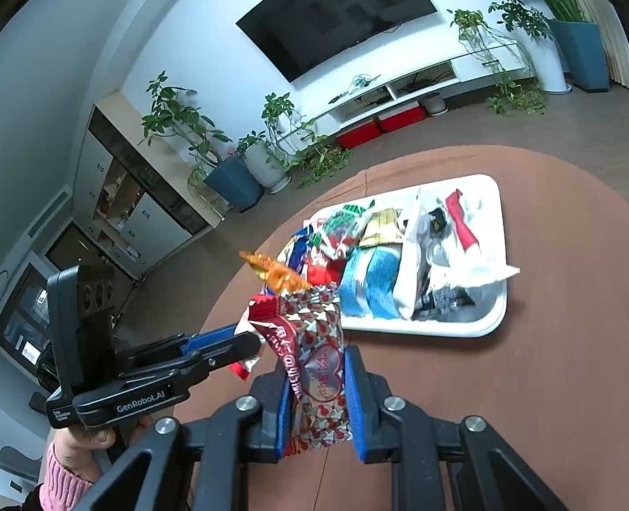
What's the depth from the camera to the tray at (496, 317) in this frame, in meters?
Looks like 0.14m.
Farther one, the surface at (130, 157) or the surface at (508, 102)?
The surface at (130, 157), I'd say.
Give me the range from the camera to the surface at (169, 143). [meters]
Estimated at 2.38m.
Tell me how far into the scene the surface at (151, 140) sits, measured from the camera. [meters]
Approximately 2.22m.
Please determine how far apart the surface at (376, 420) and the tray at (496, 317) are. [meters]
Somewhere around 0.13m.
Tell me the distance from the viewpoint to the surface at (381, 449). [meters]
Roughly 0.06m.
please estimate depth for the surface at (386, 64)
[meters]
Roughly 1.50m.
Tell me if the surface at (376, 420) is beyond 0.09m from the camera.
no
